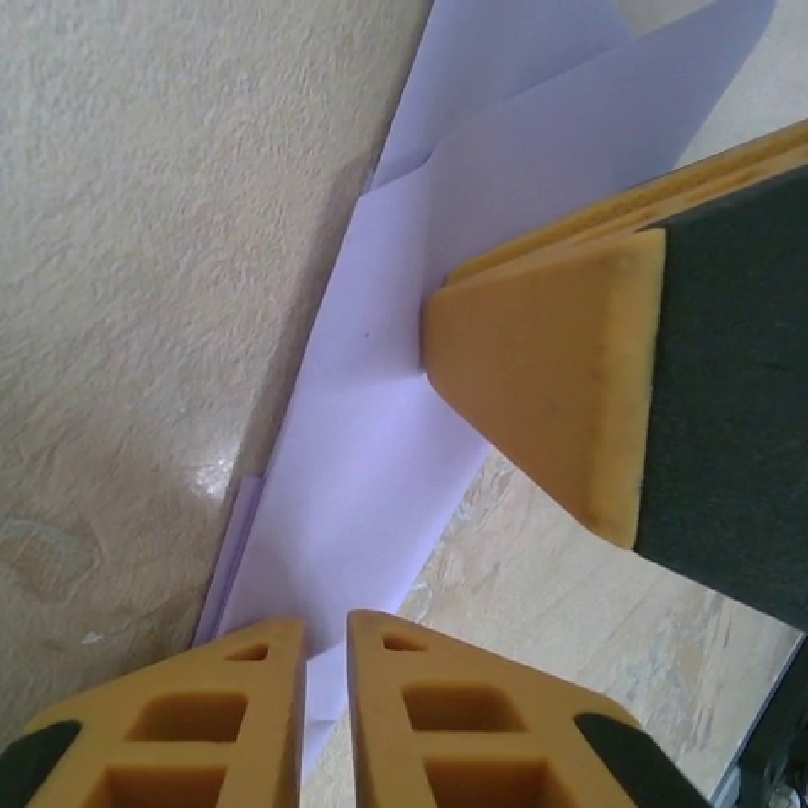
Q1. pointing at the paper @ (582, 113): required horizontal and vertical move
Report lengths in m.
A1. right by 0.046 metres, then up by 0.067 metres

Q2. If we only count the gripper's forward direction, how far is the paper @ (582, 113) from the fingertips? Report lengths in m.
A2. 0.058 metres

